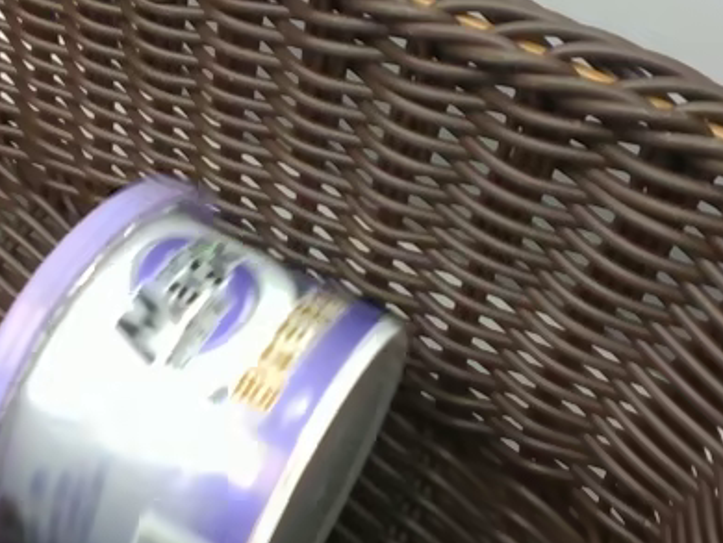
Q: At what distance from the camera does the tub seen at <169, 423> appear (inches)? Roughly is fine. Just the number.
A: 8
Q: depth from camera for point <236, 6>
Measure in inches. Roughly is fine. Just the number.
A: 9
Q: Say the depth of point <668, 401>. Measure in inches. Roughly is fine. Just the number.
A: 10
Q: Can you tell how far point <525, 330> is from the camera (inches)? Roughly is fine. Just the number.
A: 10
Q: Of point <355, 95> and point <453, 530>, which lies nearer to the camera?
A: point <355, 95>
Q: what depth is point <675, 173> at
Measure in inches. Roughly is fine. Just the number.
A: 8
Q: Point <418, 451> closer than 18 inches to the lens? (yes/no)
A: yes
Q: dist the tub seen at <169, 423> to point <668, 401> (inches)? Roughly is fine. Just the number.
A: 4
